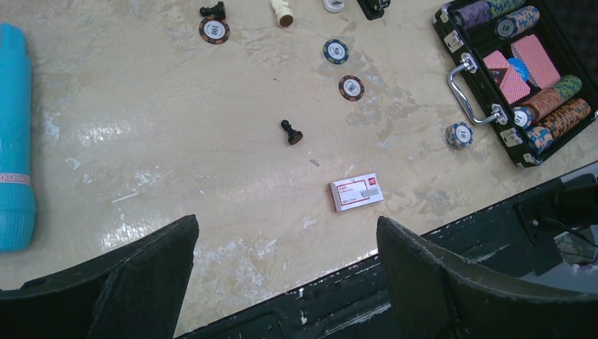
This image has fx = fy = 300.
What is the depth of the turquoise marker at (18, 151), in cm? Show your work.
Real size ~ 23.2 cm
Edge pixels: (18, 28), (18, 251)
Size in the image = 251 - 28 = 223 px
Depth = focal length * real size / size in the image = 300 * 23.2 / 223 = 31.2 cm
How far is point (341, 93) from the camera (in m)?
0.436
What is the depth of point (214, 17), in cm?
40.1
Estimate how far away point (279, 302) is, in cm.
35.5
